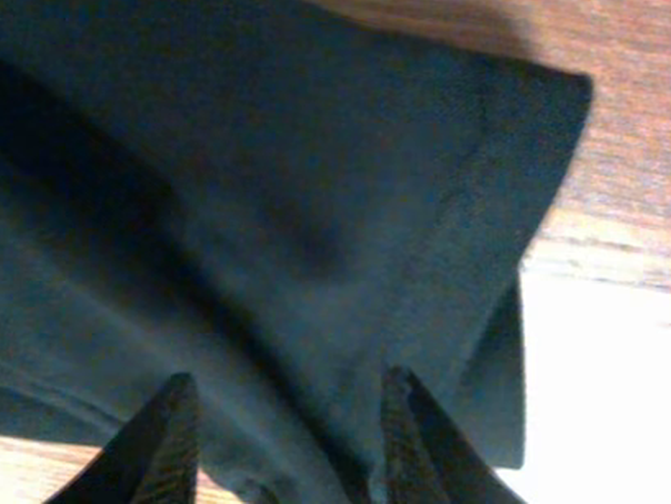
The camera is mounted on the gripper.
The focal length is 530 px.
The dark shirt fabric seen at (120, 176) is located 0.072 m from the end effector's fingertips.
